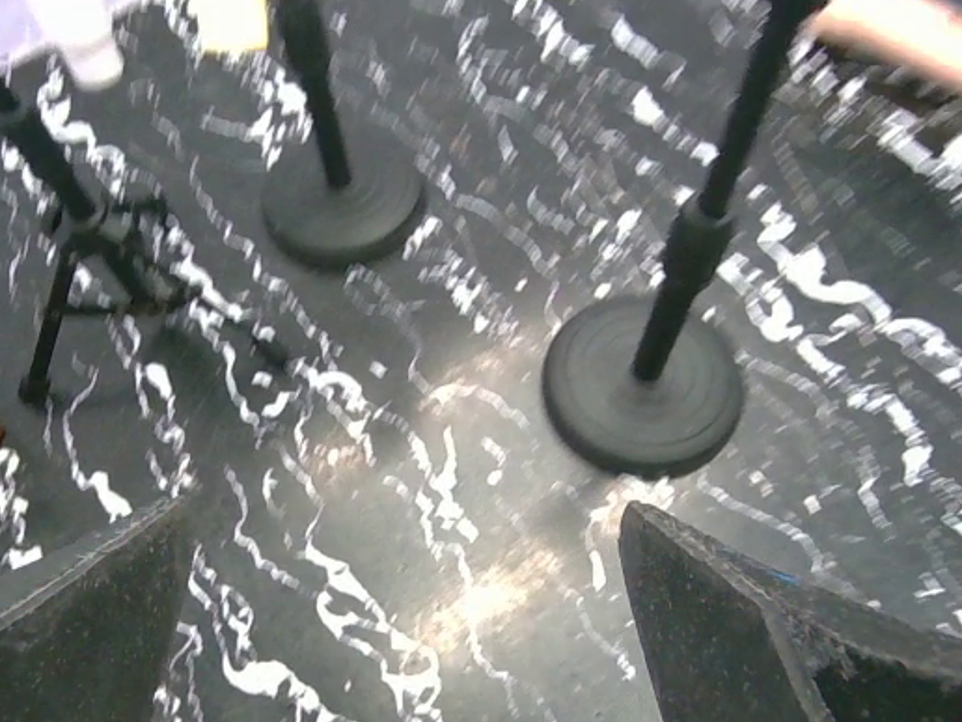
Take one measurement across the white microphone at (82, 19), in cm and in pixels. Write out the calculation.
Actual size ≈ 3.2 cm
Opposite edges: (46, 40), (105, 8)
Size in the image = √((105 - 46)² + (40 - 8)²) = 67 px
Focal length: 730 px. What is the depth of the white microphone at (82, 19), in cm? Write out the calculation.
Distance = focal length · actual size / size in the image = 730 · 3.2 / 67 = 34.9 cm
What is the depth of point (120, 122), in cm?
53.8
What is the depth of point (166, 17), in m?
0.58
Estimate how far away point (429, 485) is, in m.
0.40
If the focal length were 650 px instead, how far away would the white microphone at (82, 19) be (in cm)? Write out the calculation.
Distance = focal length · actual size / size in the image = 650 · 3.2 / 67 = 31.0 cm
